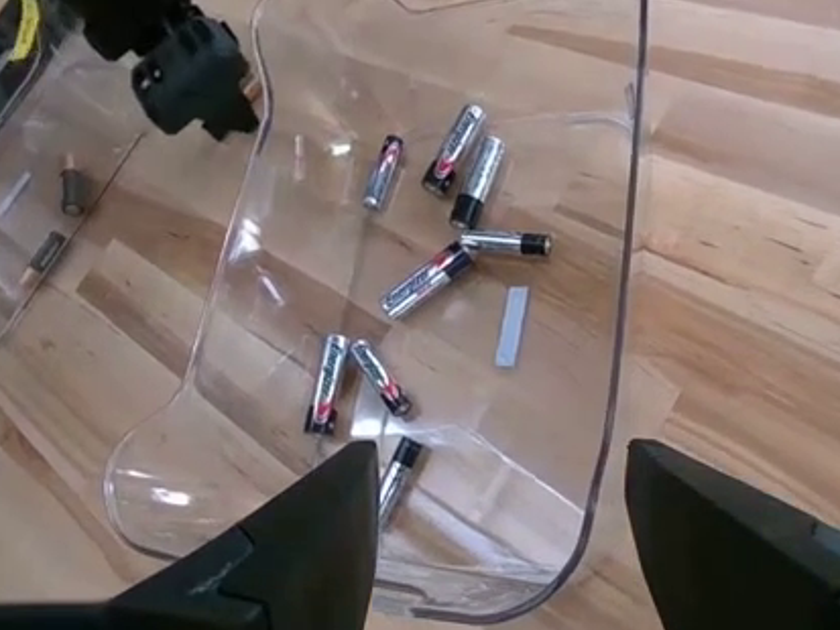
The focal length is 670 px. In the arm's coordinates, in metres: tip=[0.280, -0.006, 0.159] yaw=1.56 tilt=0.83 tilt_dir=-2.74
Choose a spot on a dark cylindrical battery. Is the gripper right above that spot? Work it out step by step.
Dark cylindrical battery: at (381, 381)
Spot straight below the gripper: (650, 558)
Offset right in the image ≈ -0.114 m
Offset up in the image ≈ 0.085 m
Image right, in the arm's axes = (cos(yaw), sin(yaw)) = (cos(1.56), sin(1.56)) = (0.011, 1.000)
Image up, in the arm's axes = (-sin(yaw), cos(yaw)) = (-1.000, 0.011)
Move = offset right * image right + offset up * image up = -0.114 * (0.011, 1.000) + 0.085 * (-1.000, 0.011) = (-0.086, -0.113) m
New position = tip + move = (0.280, -0.006) + (-0.086, -0.113) = (0.194, -0.119) m
Length of the move = sqrt((-0.086)^2 + (-0.113)^2) = 0.142 m
Lined up (within 0.02 m)? 0.142 >= 0.02, so no
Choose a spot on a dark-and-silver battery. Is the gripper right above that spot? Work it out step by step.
Dark-and-silver battery: at (322, 413)
Spot straight below the gripper: (650, 558)
Offset right in the image ≈ -0.145 m
Offset up in the image ≈ 0.071 m
Image right, in the arm's axes = (cos(yaw), sin(yaw)) = (cos(1.56), sin(1.56)) = (0.011, 1.000)
Image up, in the arm's axes = (-sin(yaw), cos(yaw)) = (-1.000, 0.011)
Move = offset right * image right + offset up * image up = -0.145 * (0.011, 1.000) + 0.071 * (-1.000, 0.011) = (-0.073, -0.144) m
New position = tip + move = (0.280, -0.006) + (-0.073, -0.144) = (0.207, -0.150) m
Length of the move = sqrt((-0.073)^2 + (-0.144)^2) = 0.161 m
Lined up (within 0.02 m)? 0.161 >= 0.02, so no
